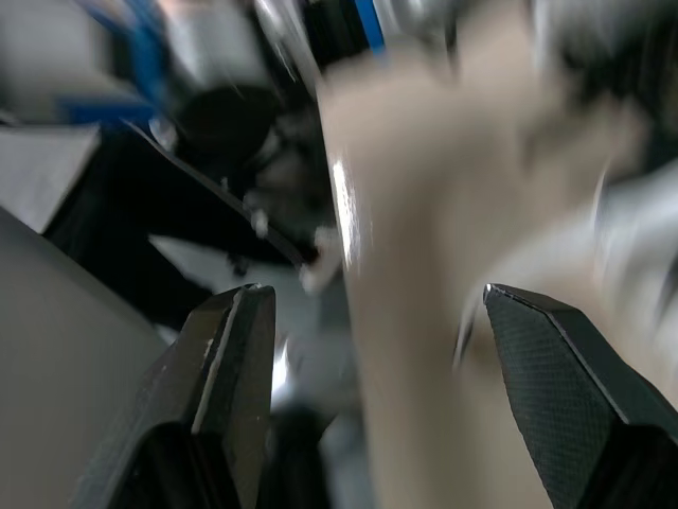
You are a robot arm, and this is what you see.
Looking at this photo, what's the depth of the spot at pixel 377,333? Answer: Approximately 246 millimeters
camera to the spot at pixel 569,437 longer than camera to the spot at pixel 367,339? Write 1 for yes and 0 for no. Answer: 0
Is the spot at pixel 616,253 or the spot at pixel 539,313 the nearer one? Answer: The spot at pixel 539,313
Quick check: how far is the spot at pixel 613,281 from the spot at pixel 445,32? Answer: Approximately 171 millimeters
